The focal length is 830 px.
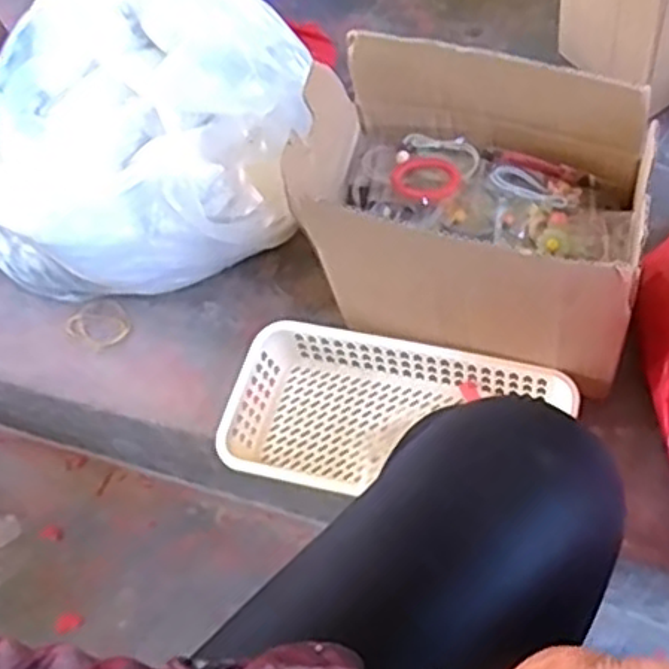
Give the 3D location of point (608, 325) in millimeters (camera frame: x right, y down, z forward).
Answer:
(184, -6, 539)

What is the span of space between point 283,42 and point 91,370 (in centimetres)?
34.3

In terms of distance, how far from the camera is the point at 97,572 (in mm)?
906

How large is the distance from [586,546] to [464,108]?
345 millimetres

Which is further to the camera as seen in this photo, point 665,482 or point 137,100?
point 137,100

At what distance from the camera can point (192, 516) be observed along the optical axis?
0.903 meters

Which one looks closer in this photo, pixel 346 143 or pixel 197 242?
pixel 346 143

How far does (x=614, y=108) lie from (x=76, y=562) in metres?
0.703

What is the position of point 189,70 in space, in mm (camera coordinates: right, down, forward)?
(-121, -227, 744)

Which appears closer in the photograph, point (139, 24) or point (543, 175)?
point (543, 175)

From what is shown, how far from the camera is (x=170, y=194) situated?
681 mm

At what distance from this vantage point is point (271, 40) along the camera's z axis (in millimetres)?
767

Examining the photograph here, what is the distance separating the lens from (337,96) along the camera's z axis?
62.2cm

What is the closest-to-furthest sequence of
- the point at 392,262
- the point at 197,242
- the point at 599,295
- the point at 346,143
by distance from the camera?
the point at 599,295 < the point at 392,262 < the point at 346,143 < the point at 197,242

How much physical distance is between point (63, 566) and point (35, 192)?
412 mm

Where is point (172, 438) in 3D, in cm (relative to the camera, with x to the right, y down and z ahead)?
(-13.9, 9.2, 76.9)

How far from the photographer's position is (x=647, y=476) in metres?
0.631

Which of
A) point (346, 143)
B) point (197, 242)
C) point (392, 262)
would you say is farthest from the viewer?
point (197, 242)

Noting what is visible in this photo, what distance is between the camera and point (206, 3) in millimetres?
735

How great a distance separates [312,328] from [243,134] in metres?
0.175

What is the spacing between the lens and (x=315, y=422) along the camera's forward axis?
714 millimetres

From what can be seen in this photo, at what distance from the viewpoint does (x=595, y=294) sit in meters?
0.499

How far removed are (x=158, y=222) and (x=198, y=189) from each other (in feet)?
0.155
